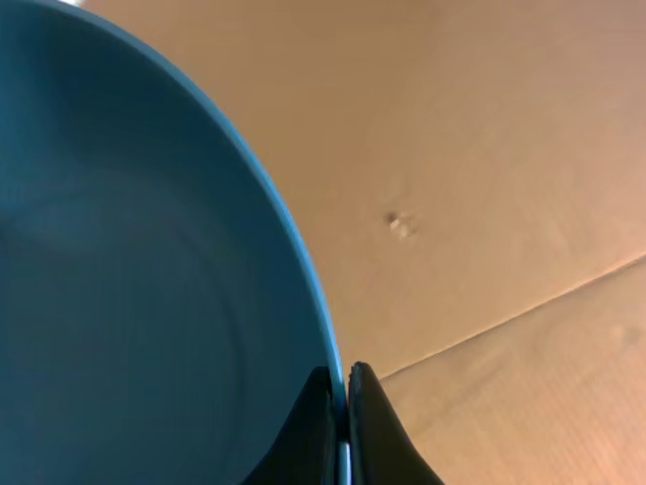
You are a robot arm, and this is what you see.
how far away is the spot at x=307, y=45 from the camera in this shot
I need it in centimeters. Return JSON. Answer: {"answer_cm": 32.6}
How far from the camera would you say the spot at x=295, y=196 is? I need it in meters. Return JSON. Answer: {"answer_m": 0.354}
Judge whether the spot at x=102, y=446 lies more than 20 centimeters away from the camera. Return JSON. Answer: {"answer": false}
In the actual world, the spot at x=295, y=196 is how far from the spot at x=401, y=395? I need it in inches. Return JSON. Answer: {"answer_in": 7.6}
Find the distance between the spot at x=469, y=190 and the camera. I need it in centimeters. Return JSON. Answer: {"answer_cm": 31.8}
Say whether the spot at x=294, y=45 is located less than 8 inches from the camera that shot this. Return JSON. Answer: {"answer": false}
